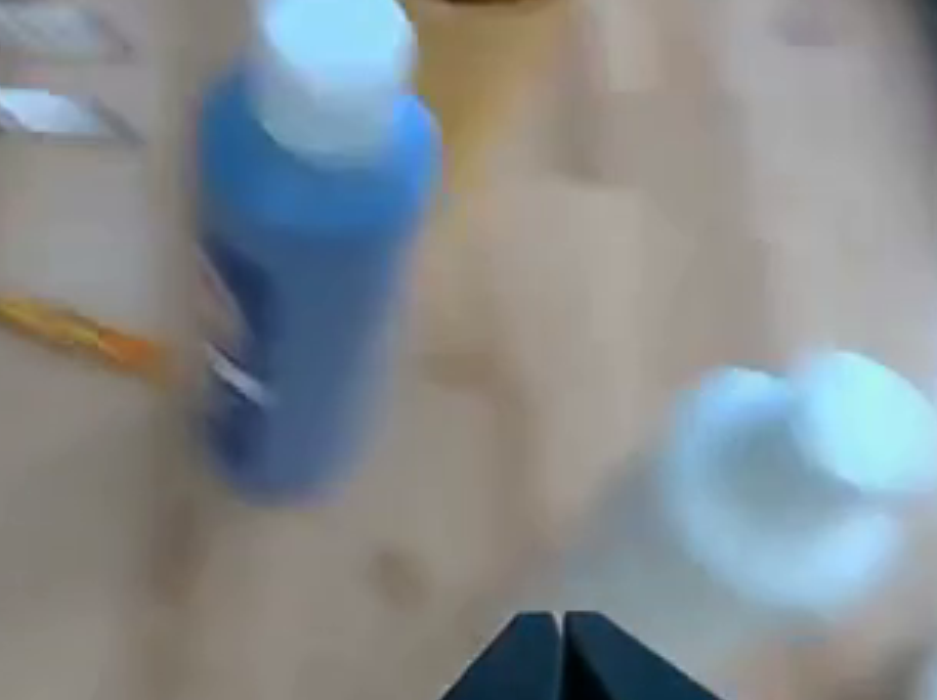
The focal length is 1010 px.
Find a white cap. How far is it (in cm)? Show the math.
Pixel: (330, 23)
Endpoints: (257, 57), (410, 70)
Size in pixels = √((410 − 257)² + (70 − 57)²) = 154 px
Actual size ≈ 2.7 cm
Depth = focal length × actual size ÷ size in pixels = 1010 × 2.7 ÷ 154 = 17.7 cm
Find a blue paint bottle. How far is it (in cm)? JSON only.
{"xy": [317, 130], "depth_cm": 18.2}
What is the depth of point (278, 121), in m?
0.183
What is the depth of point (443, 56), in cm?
28.2
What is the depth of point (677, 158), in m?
0.414
